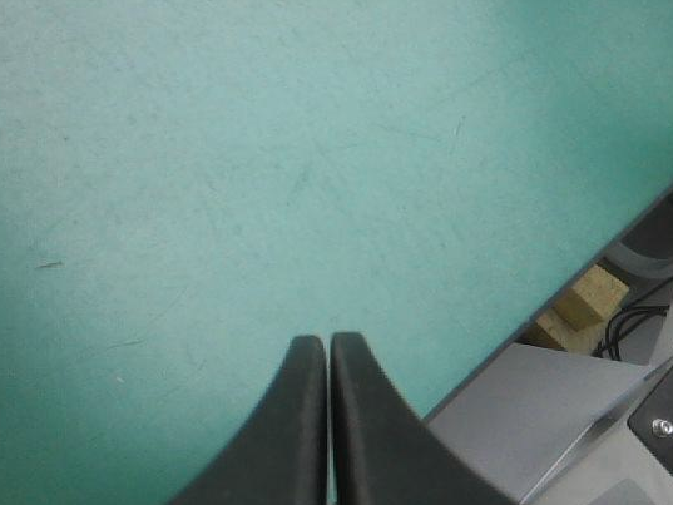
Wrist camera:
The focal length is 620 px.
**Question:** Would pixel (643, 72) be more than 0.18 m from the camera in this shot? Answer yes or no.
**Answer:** yes

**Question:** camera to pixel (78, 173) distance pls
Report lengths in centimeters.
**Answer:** 23.8 cm

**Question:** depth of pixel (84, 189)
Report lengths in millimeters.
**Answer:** 237 mm

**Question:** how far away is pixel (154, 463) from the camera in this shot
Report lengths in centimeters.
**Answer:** 21.5 cm

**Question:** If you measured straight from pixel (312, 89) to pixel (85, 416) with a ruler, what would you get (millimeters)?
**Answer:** 160 mm

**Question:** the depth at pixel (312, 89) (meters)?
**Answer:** 0.274 m

